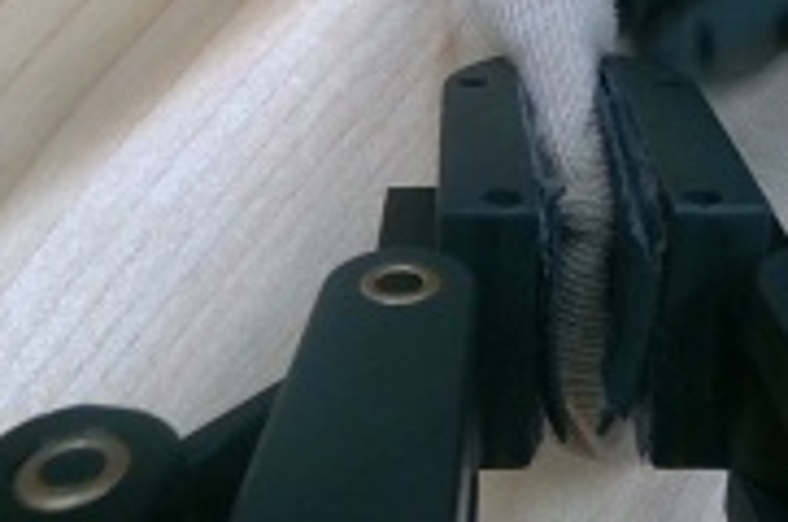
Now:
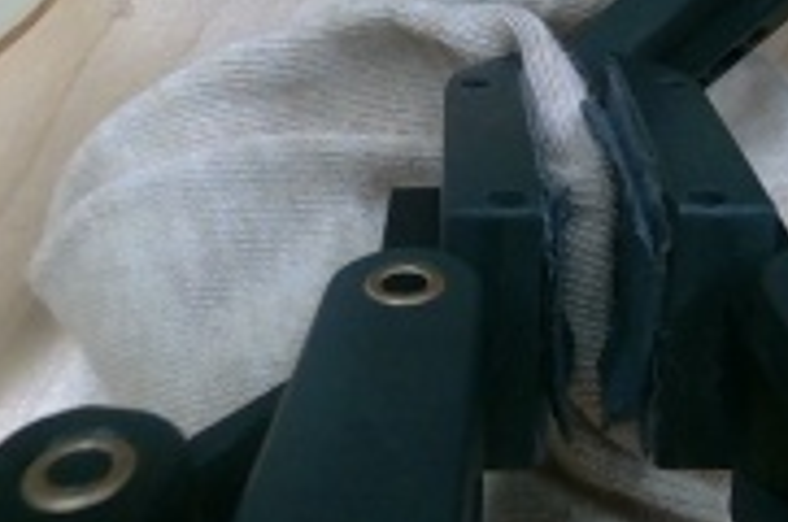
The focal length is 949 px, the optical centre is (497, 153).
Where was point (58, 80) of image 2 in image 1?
out of view
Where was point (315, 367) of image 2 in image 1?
on the gripper
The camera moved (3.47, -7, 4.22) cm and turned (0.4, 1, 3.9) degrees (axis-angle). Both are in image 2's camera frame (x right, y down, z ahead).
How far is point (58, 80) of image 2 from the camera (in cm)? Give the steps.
In image 1: out of view, so can't triangulate
Depth by eye ≈ 14.9 cm
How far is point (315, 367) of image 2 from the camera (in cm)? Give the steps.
In image 1: it moves with the camera, so can't triangulate
Depth by eye ≈ 6.1 cm
